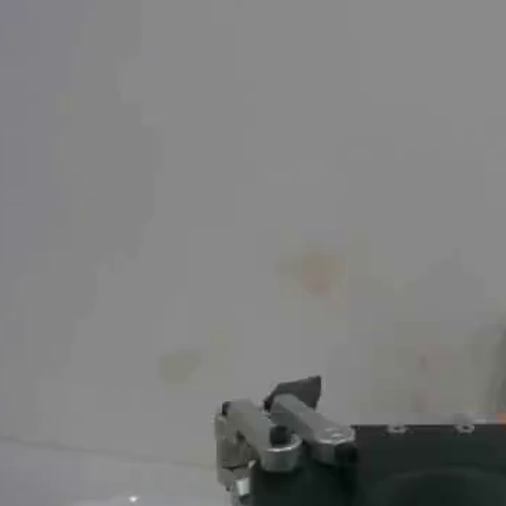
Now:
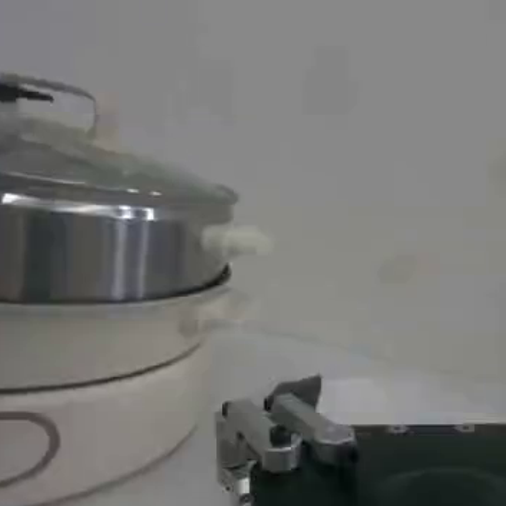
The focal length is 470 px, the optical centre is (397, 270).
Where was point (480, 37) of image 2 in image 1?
[269, 142]
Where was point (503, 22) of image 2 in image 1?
[292, 130]
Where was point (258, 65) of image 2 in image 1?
[22, 146]
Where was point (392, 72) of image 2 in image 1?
[177, 167]
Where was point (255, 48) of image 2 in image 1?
[20, 128]
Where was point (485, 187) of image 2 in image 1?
[272, 282]
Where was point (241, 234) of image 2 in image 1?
out of view
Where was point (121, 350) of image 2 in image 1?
out of view
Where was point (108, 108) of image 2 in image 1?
out of view
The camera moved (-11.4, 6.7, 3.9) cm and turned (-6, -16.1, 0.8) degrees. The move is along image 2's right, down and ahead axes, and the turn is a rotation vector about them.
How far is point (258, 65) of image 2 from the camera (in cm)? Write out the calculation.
Same point in image 1: (22, 146)
Lens distortion: too large to triangulate
Depth ~ 66.7 cm
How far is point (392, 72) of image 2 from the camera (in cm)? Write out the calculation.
Same point in image 1: (177, 167)
Lens distortion: small
Without the rotation = (177, 167) rotated by (6, 16.1, -0.8) degrees = (317, 127)
Disparity in x = 317 - 392 = -75 px
Pixels from centre = 317 - 397 = -80 px
Depth = (focal length * move right - pixels from centre * move ahead) / disparity = (470 * (-11.4) - (-80) * 3.9) / (-75) = (-5358 - (-312)) / (-75) = -5046 / (-75) = 67.3 cm
